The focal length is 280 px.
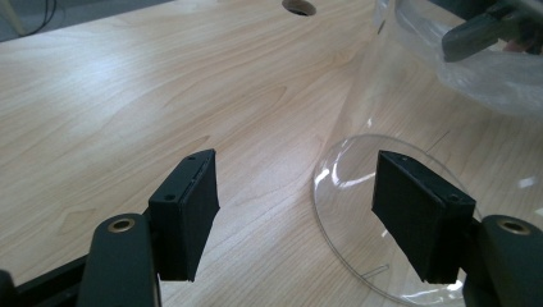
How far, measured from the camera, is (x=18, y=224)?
6.17 inches

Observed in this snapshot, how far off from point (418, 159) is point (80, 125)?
278 millimetres

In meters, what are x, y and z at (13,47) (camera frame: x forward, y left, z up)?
(0.237, 0.221, 0.091)

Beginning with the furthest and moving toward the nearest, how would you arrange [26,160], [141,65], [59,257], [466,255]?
[141,65], [26,160], [59,257], [466,255]

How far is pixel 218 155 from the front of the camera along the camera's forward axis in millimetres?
211

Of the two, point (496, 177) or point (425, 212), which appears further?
point (496, 177)

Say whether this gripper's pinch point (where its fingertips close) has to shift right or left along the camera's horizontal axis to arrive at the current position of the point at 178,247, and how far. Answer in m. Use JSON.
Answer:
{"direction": "left", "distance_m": 0.034}

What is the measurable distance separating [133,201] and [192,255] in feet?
0.40

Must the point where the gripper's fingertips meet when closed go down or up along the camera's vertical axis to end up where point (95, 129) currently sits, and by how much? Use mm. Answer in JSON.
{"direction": "up", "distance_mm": 25}

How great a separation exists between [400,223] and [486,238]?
0.03 meters

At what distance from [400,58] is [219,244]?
1.038 feet

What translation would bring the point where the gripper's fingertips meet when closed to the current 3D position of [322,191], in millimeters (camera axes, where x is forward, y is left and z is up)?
(96, -28, -21)

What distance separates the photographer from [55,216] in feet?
0.53

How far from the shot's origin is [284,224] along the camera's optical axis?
188 millimetres

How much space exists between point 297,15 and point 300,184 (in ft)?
0.85

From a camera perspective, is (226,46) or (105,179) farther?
(226,46)

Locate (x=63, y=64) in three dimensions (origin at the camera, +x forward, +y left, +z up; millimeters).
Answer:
(236, 178, 77)

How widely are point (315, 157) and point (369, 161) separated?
4.8 centimetres

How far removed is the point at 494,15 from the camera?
0.24 m

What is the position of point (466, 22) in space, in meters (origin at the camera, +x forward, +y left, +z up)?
(0.257, -0.182, 0.123)

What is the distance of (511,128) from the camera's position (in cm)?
30.5

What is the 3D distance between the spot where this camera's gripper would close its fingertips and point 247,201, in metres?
0.09

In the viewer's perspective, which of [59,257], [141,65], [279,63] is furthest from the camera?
[279,63]

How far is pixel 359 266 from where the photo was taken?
7.08 inches

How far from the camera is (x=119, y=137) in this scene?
204 mm

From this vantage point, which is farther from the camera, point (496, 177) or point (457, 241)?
point (496, 177)

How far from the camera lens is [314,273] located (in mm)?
172
